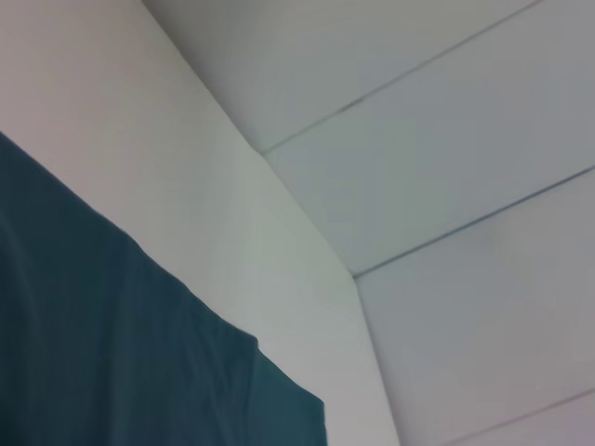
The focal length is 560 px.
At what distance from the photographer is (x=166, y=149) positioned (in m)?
0.633

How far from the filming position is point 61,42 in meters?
0.525

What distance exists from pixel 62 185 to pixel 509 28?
0.727 m

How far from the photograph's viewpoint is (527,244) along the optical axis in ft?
3.547

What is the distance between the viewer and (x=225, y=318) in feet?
1.875

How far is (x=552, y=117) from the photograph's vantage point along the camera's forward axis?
100.0 cm

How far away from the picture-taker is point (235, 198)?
765mm

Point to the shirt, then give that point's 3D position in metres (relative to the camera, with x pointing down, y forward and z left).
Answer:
(112, 344), at (0.080, 0.388, 0.122)

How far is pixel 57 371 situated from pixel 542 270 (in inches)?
36.33

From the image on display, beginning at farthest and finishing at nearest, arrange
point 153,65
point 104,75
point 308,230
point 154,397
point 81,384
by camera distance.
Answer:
1. point 308,230
2. point 153,65
3. point 104,75
4. point 154,397
5. point 81,384

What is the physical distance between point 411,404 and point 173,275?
0.669 metres

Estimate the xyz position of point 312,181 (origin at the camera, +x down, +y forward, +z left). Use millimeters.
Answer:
(-84, 1039, -40)

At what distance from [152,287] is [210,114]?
0.422 m

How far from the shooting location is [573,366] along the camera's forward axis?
3.032ft

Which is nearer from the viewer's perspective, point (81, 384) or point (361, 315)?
point (81, 384)

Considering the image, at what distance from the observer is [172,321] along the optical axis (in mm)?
471

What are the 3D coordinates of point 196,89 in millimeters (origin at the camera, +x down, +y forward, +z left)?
(-200, 824, 137)

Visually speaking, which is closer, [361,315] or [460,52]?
[460,52]
